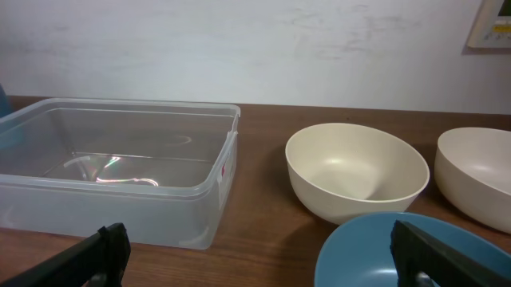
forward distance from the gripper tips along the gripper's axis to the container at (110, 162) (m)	0.302
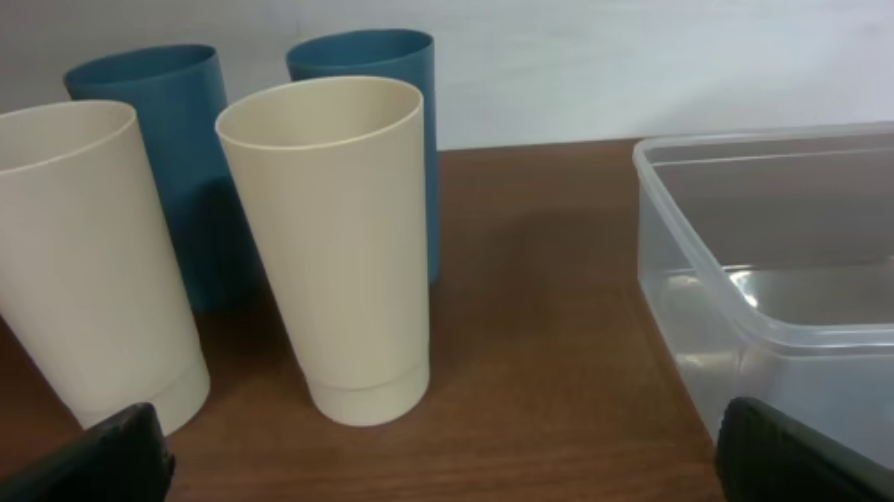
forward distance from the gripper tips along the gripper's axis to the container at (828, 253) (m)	0.274
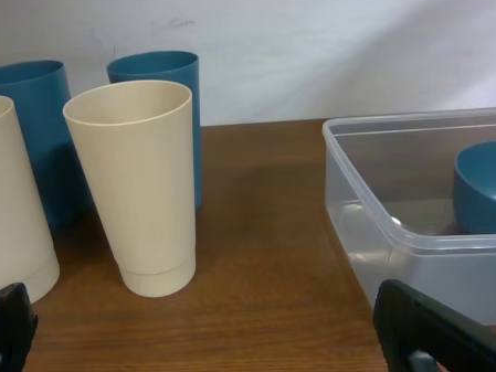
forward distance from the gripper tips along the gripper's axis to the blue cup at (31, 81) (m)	0.257
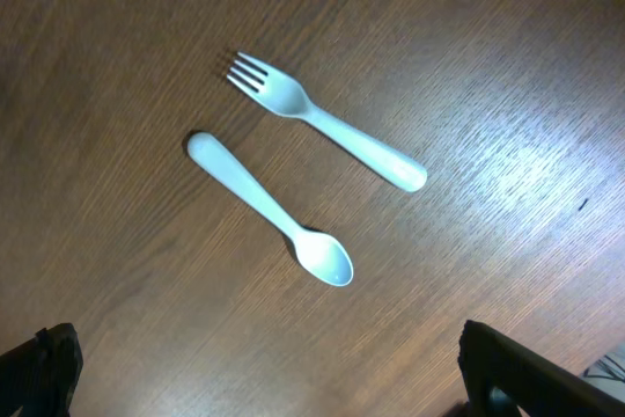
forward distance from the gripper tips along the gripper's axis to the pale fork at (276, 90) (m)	0.189
